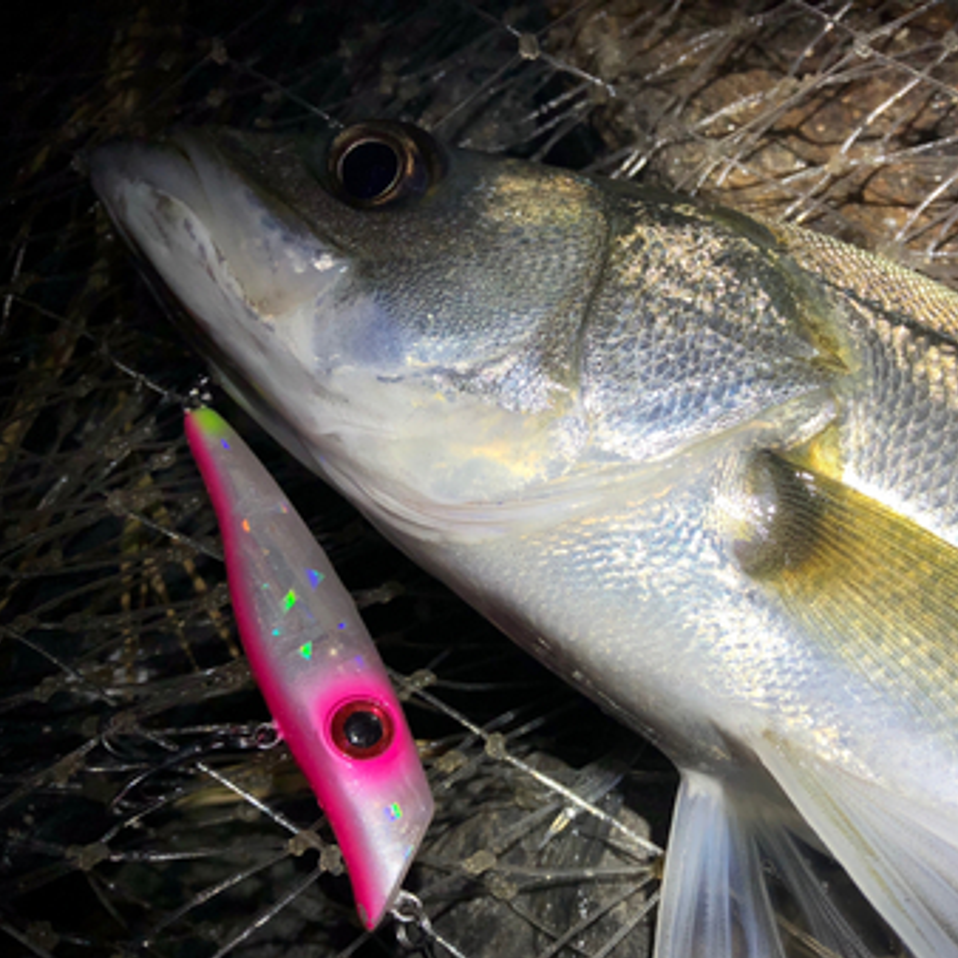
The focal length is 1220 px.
Input: Depth estimate for the spot at pixel <812, 690>, please. Answer in meters.
Output: 0.193 m
Input: So how far away from us is the fishing lure at <318, 670> in this picture? Answer in meters.
Output: 0.213 m
Input: The spot at pixel <673, 287> — depth? Answer in meters.
Output: 0.201 m
